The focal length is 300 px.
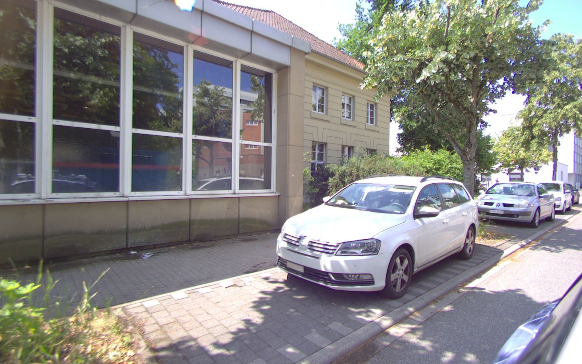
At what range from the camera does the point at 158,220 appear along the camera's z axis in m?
5.79

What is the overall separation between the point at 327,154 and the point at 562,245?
38.4 feet

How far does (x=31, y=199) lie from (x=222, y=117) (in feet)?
14.8

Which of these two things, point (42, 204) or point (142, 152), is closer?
point (42, 204)

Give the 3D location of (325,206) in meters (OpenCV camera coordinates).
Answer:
(0.62, 0.42, 4.83)

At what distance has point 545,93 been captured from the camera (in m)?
16.9

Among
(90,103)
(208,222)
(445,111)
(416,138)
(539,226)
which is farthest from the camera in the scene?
(416,138)

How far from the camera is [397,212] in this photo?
4.04 meters

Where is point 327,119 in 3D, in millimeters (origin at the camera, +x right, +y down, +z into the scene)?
(2350, -3281, 17454)

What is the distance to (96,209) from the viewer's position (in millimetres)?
5124

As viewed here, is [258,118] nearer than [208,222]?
No

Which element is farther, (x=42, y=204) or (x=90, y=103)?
(x=90, y=103)

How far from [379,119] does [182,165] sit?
1743 centimetres

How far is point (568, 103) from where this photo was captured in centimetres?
1609

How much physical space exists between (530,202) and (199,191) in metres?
9.70

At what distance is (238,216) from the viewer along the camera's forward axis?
6.98 m

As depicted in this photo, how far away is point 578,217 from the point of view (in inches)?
472

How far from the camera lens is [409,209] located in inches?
162

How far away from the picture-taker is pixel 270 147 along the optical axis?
799 centimetres

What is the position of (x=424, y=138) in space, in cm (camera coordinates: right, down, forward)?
(1480, -413, 3230)

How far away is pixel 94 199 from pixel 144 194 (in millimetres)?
874

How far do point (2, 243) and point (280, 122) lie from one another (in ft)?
18.7

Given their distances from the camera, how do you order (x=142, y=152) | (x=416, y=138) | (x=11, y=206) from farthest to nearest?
(x=416, y=138) > (x=142, y=152) > (x=11, y=206)
